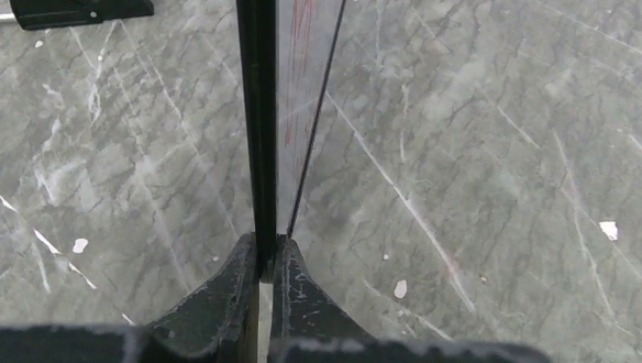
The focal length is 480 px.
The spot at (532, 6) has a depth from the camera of 11 in.
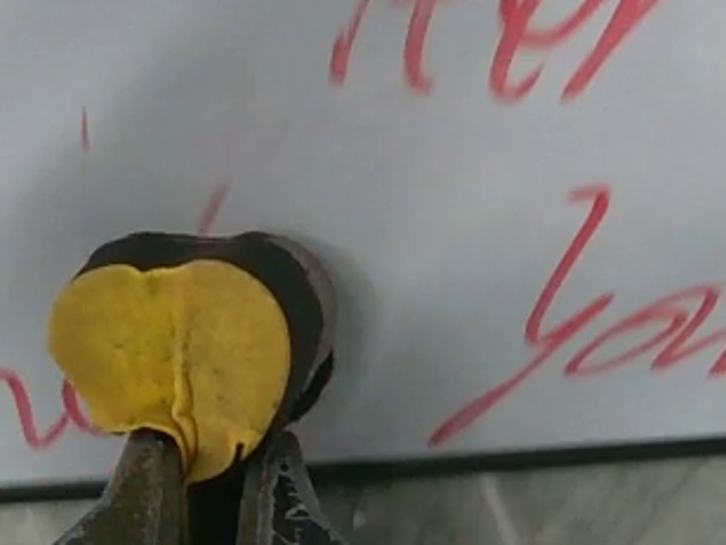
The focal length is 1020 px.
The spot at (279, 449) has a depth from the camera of 5 in.
